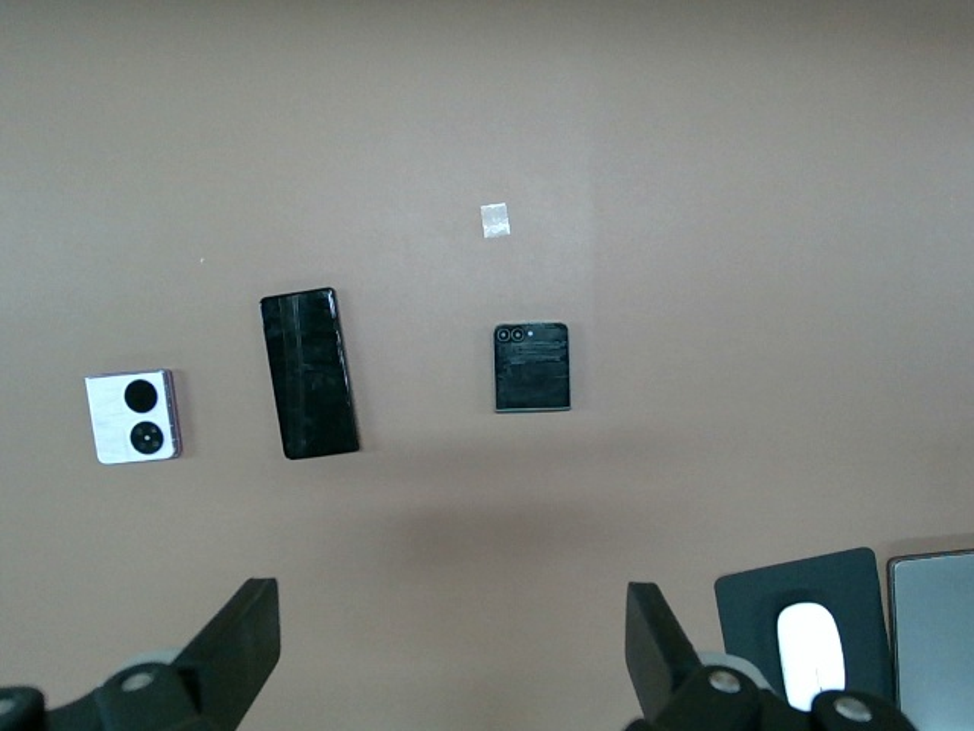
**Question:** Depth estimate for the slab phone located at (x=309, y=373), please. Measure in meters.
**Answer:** About 0.558 meters

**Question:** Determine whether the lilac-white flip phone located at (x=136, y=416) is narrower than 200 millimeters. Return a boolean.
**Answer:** True

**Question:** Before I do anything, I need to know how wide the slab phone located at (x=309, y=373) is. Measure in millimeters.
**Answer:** About 71 millimeters

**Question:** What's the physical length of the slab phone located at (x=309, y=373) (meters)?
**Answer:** About 0.156 meters

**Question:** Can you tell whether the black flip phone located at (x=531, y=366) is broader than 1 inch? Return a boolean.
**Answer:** True

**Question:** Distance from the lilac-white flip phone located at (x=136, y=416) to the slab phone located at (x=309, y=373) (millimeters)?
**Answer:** About 169 millimeters

